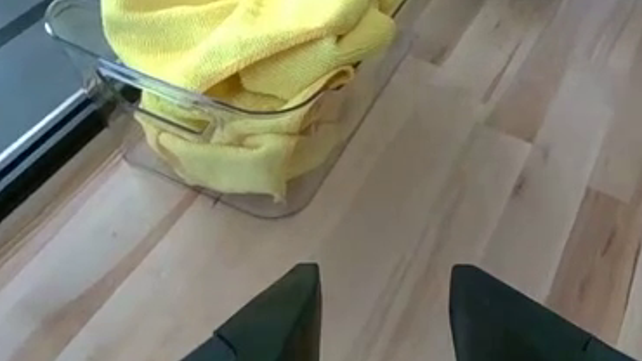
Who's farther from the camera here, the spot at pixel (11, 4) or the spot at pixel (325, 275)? spot at pixel (11, 4)
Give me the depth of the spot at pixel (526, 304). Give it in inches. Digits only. 3.3
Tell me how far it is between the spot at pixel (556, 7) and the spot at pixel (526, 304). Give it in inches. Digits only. 19.7
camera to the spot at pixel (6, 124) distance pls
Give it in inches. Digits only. 63.7
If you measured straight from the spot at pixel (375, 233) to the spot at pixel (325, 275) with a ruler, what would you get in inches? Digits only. 1.7
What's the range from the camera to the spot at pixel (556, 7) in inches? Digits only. 20.2
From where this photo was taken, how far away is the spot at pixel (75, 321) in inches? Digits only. 12.6
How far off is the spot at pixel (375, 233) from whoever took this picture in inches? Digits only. 14.1
